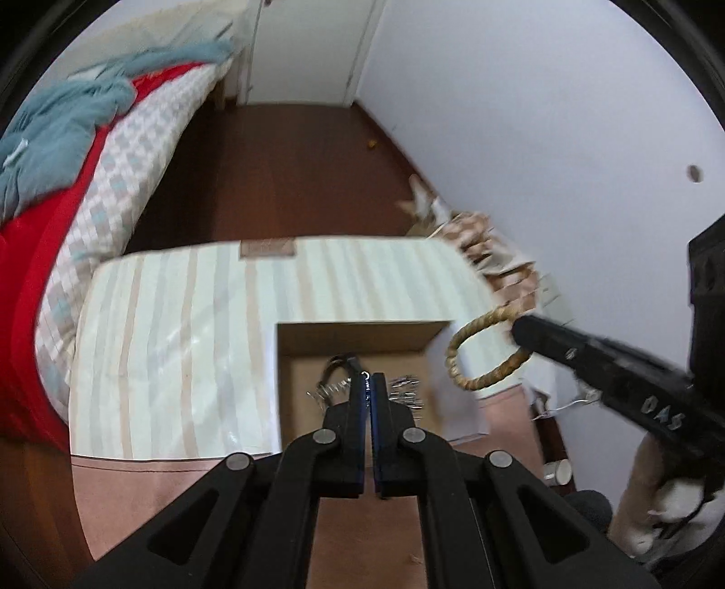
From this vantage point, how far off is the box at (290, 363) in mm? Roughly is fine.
271

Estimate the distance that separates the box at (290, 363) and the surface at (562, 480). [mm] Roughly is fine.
931

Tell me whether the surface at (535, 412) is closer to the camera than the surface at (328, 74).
Yes

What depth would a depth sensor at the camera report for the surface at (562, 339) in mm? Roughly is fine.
114

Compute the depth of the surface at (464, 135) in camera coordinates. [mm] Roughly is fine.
951

